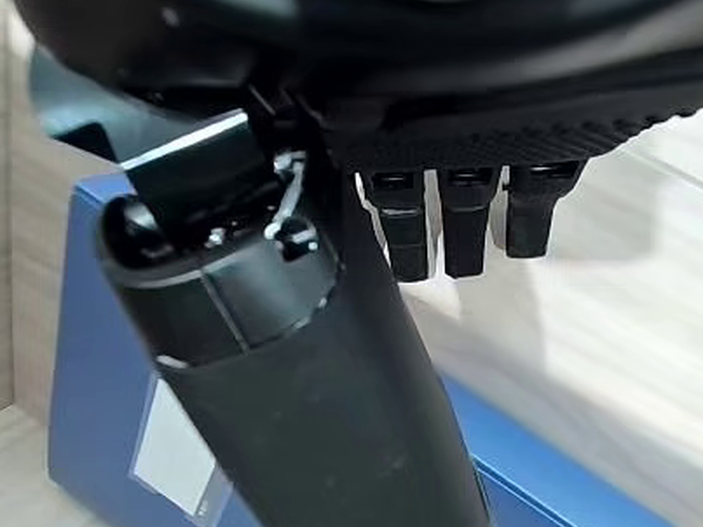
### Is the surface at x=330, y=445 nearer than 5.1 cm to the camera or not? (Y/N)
N.

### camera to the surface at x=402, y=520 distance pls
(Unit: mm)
72 mm.

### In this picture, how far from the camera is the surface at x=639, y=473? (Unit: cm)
19.8 cm.

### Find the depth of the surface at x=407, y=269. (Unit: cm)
16.3 cm.

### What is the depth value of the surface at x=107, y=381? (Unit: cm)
29.2 cm.

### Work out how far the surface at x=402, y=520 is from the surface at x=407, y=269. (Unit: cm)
9.8 cm.

